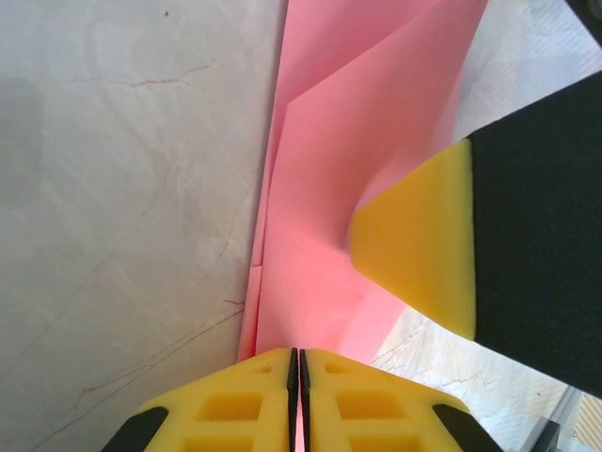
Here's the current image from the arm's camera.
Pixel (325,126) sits 0.098 metres from the camera.
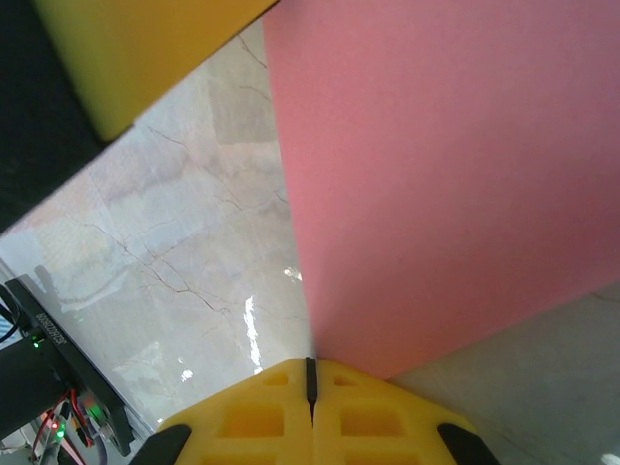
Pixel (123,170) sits 0.122 metres from the camera.
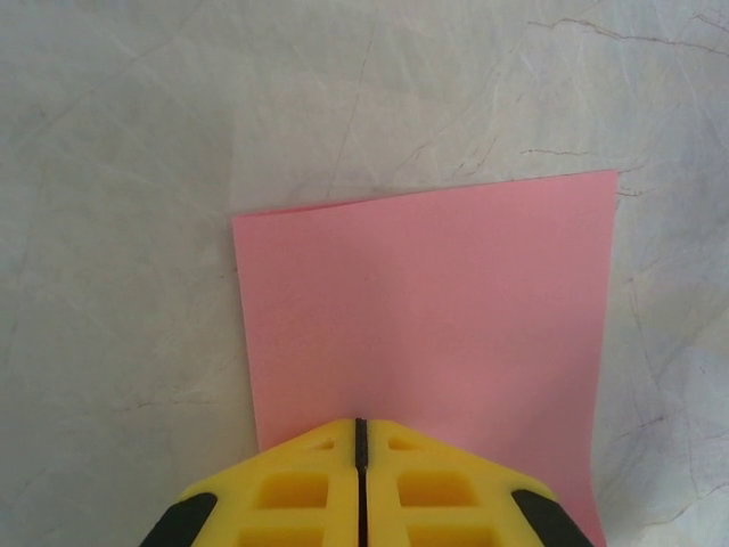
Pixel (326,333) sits 0.086 metres from the camera.
